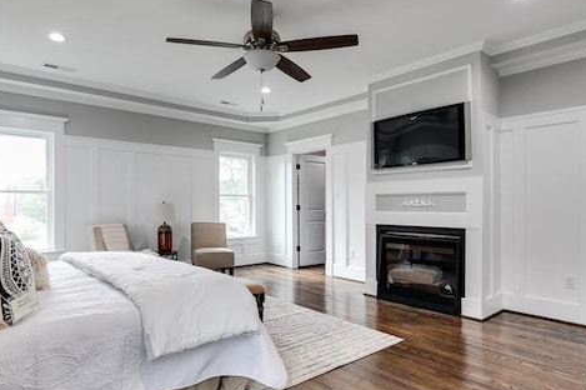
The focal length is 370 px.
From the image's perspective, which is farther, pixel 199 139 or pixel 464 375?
pixel 199 139

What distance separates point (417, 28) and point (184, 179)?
401cm

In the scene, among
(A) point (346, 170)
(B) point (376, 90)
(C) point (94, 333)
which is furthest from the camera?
(A) point (346, 170)

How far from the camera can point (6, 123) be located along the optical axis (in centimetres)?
420

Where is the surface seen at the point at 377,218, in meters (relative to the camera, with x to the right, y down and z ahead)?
(1.03, 0.28, 4.79)

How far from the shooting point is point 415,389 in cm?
253

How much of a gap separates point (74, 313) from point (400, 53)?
3.85 meters

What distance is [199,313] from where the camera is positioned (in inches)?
78.7

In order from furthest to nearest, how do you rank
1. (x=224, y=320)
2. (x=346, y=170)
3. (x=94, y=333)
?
(x=346, y=170) → (x=224, y=320) → (x=94, y=333)

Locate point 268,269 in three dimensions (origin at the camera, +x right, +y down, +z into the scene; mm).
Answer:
(-479, 1334, 6700)

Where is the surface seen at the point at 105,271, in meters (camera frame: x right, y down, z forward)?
(-1.23, 0.50, 2.31)

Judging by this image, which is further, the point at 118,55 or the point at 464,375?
the point at 118,55

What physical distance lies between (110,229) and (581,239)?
17.5ft

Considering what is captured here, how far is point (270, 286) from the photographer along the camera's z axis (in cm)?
531

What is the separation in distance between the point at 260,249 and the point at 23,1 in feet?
17.7

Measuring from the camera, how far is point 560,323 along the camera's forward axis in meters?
4.04

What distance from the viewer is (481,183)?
157 inches

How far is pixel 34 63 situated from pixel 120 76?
0.94 meters

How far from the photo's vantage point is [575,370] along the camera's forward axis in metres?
2.91

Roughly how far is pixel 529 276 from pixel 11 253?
15.4ft

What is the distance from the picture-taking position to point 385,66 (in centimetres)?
446

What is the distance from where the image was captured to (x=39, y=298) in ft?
6.38

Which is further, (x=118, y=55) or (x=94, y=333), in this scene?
(x=118, y=55)
